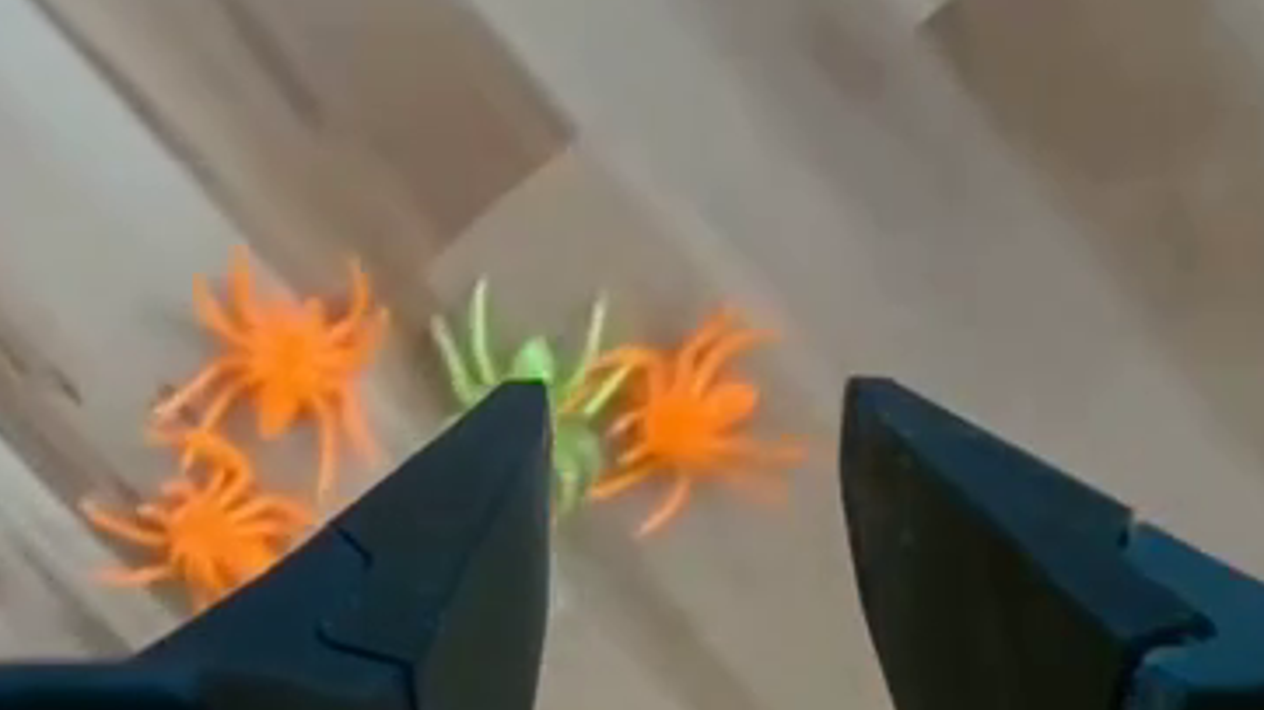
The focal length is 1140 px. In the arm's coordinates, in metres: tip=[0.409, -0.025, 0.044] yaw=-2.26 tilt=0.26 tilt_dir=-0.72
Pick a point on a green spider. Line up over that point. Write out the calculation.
Green spider: pixel (579, 400)
Going straight down, the gripper lands at: (675, 326)
Offset right in the picture ≈ -0.014 m
Offset up in the picture ≈ -0.010 m
Picture right, in the arm's axes = (cos(yaw), sin(yaw)) = (cos(-2.26), sin(-2.26)) = (-0.636, -0.772)
Picture up, in the arm's axes = (-sin(yaw), cos(yaw)) = (0.772, -0.636)
Move = offset right × picture right + offset up × picture up = -0.014 × (-0.636, -0.772) + (-0.010) × (0.772, -0.636) = (0.001, 0.017) m
Goal = tip + move = (0.409, -0.025) + (0.001, 0.017) = (0.410, -0.008) m
Distance to move = √(0.001² + 0.017²) = 0.017 m
Lined up to begin with (within 0.02 m)? 0.017 < 0.02, so yes
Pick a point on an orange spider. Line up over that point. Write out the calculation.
Orange spider: pixel (674, 435)
Going straight down, the gripper lands at: (675, 326)
Offset right in the picture ≈ 0.000 m
Offset up in the picture ≈ -0.016 m
Picture right, in the arm's axes = (cos(yaw), sin(yaw)) = (cos(-2.26), sin(-2.26)) = (-0.636, -0.772)
Picture up, in the arm's axes = (-sin(yaw), cos(yaw)) = (0.772, -0.636)
Move = offset right × picture right + offset up × picture up = 0.000 × (-0.636, -0.772) + (-0.016) × (0.772, -0.636) = (-0.012, 0.010) m
Goal = tip + move = (0.409, -0.025) + (-0.012, 0.010) = (0.397, -0.015) m
Distance to move = √((-0.012)² + 0.010²) = 0.016 m
Lined up to begin with (within 0.02 m)? 0.016 < 0.02, so yes
